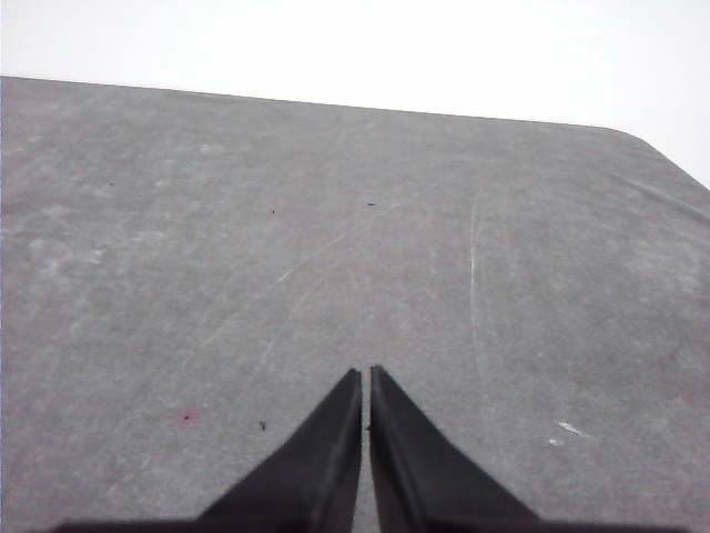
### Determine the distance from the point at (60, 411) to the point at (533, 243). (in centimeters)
About 34.9 cm, straight-line.

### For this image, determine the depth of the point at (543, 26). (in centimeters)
Close to 64.5 cm.

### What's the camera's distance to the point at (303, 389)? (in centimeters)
Depth: 26.7 cm.

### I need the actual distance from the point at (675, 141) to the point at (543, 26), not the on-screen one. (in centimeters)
26.7 cm or so.

